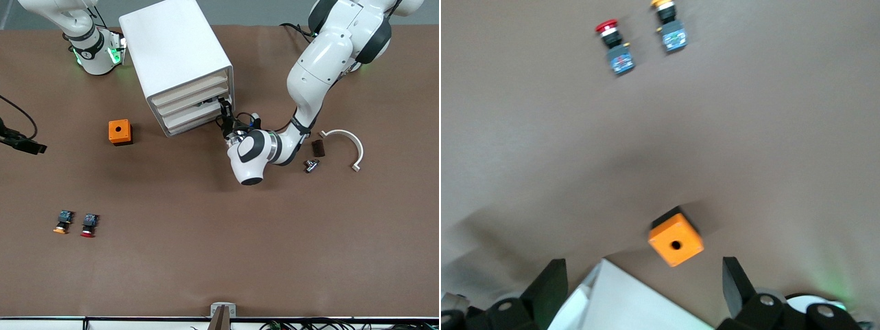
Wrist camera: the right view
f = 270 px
The orange box seen at (675, 240) sits 36.2 cm from the gripper's fingertips.
